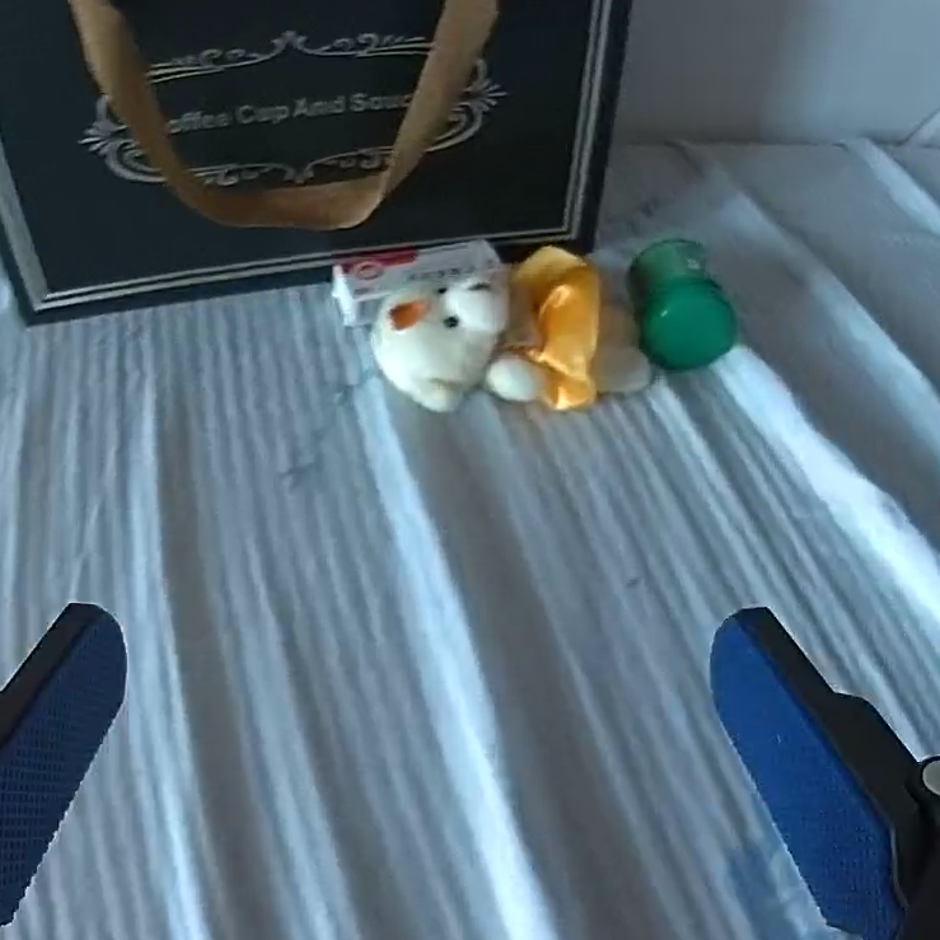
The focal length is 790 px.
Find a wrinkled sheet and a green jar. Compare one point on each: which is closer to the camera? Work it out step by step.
Wrinkled sheet: pixel (54, 491), depth ≈ 27.6 cm
Green jar: pixel (683, 307), depth ≈ 30.6 cm
Compare the depths: 27.6 < 30.6
Closer: wrinkled sheet
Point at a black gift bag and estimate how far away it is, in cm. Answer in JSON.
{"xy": [295, 84], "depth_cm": 28.6}
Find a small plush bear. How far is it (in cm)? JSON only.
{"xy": [499, 338], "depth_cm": 29.6}
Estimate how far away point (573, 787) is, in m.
0.207
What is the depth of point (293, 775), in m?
0.207
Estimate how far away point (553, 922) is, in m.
0.177
